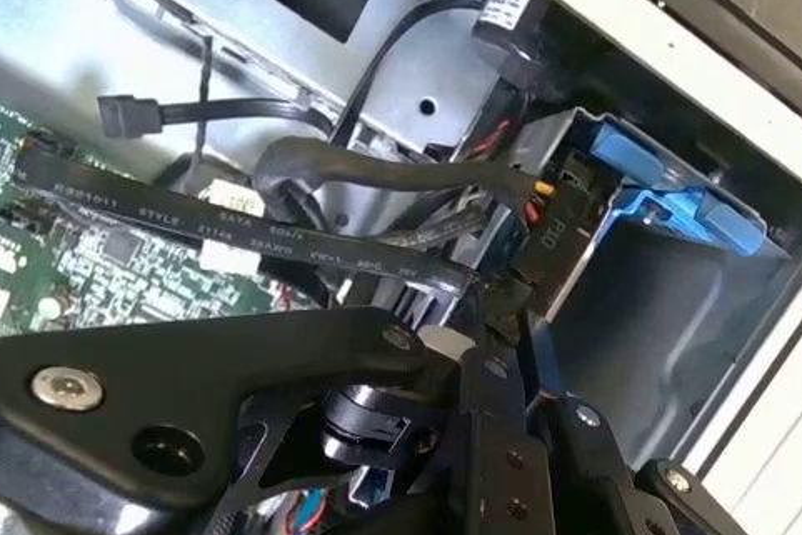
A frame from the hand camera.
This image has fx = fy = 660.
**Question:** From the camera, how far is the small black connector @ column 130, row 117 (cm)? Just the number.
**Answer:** 22.9

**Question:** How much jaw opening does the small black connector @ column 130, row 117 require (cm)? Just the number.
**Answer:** 1.4

